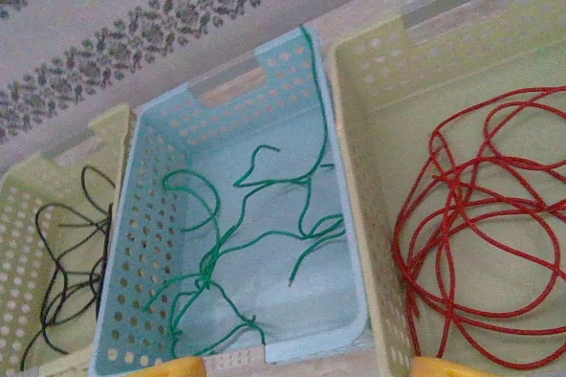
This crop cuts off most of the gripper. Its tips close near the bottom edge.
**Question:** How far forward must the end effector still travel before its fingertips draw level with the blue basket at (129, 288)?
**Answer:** approximately 0.198 m

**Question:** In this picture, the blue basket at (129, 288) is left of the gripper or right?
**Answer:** left

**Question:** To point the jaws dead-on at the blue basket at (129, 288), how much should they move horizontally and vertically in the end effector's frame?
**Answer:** left: 0.150 m, down: 0.108 m

